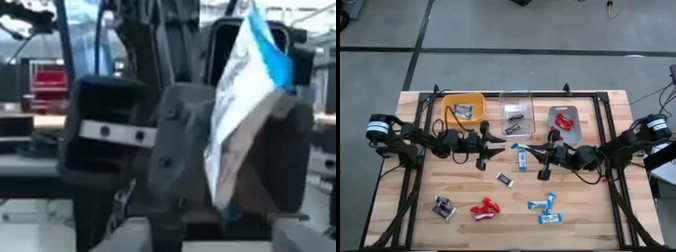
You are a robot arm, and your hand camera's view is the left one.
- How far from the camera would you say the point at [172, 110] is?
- Roughly 0.253 meters.
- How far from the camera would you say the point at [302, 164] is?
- Roughly 0.237 meters.
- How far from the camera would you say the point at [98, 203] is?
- Roughly 0.883 meters.
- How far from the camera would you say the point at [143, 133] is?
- Roughly 0.278 meters.
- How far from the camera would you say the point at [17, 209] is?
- Roughly 4.430 meters.
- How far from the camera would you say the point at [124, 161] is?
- Roughly 0.283 meters.
